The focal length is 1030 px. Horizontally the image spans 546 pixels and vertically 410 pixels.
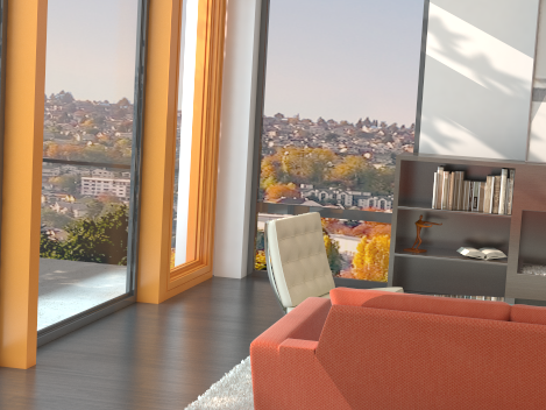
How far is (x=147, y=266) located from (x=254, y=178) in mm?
1631

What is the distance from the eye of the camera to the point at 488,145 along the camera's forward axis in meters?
8.24

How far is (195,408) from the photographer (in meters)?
4.96

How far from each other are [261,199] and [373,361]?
205 inches

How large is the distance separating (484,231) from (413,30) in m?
1.74

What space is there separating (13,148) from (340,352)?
2569 mm

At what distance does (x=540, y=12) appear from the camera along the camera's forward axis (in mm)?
7892

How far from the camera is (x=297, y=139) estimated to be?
8714mm

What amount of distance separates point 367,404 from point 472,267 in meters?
4.64

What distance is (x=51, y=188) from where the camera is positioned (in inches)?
244

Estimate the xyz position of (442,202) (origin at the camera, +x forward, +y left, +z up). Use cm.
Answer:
(773, -128, 2)

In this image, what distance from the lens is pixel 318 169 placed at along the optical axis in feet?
28.5

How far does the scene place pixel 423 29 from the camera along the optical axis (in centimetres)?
834

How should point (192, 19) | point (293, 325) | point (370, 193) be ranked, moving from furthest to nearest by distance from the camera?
point (370, 193)
point (192, 19)
point (293, 325)

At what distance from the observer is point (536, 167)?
24.6 ft

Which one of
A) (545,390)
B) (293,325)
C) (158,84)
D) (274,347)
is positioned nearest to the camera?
(545,390)

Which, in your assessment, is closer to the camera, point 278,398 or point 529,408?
point 529,408

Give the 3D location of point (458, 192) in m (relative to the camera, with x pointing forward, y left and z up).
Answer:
(7.77, -1.41, 0.09)

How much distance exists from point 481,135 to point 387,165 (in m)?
0.83

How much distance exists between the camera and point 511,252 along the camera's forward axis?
760 centimetres

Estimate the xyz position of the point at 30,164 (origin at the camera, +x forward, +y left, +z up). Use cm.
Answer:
(553, 126, 21)

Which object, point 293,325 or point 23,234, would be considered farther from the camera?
point 23,234

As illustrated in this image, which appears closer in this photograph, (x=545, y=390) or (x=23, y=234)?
(x=545, y=390)
